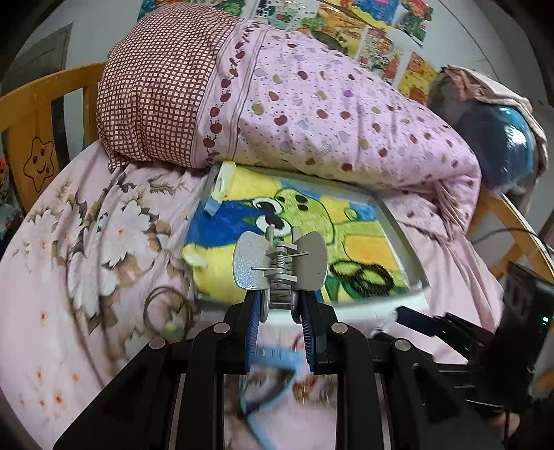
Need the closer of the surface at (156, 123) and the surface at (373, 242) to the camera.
The surface at (156, 123).

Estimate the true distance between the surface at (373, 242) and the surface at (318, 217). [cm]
Around 11.3 centimeters.

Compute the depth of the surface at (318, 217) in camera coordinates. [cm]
Around 36.1 centimeters.

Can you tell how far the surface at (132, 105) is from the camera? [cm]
Around 22.9 centimeters.

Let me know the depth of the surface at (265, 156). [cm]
Around 32.1 centimeters.

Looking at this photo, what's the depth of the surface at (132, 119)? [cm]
Around 24.7 centimeters.

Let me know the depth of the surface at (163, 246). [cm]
Around 23.5 centimeters.

